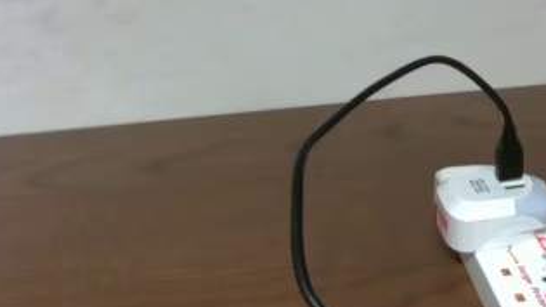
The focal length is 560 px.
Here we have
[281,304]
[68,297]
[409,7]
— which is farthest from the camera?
[409,7]

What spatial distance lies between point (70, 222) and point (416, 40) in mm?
378

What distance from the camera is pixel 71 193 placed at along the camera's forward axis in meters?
0.518

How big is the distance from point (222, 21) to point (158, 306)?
316 millimetres

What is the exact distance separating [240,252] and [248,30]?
0.876ft

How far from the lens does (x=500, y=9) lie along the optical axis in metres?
0.573

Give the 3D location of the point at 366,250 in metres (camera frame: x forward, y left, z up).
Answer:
(0.389, -0.066, -0.068)

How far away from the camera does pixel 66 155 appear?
589 millimetres

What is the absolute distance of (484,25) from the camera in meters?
0.582

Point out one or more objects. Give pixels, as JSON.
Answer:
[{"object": "cable", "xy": [311, 292]}]

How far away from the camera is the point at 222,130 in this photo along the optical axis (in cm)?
59.7

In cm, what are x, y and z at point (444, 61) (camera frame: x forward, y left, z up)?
(59.1, -18.5, 9.9)

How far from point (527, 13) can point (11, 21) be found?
0.518m

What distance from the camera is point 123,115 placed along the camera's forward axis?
2.084ft

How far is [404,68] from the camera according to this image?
0.588 m

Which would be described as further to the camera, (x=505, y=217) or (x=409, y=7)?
(x=409, y=7)

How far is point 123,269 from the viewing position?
410 millimetres

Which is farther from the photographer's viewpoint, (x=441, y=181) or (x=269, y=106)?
(x=269, y=106)
